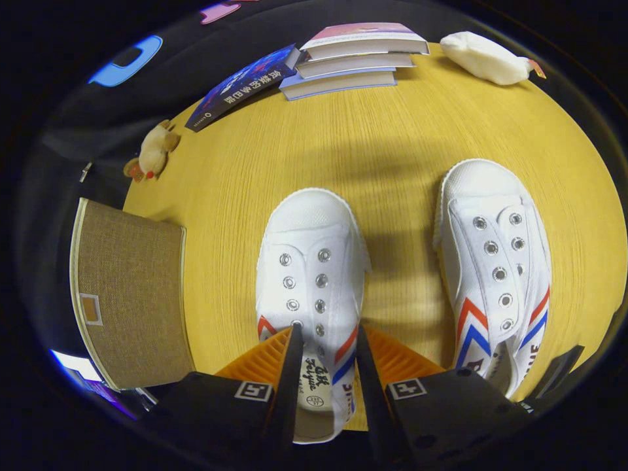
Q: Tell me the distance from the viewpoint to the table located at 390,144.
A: ~18.3 centimetres
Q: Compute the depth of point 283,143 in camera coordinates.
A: ~24.2 centimetres
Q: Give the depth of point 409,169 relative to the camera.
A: ~16.9 centimetres
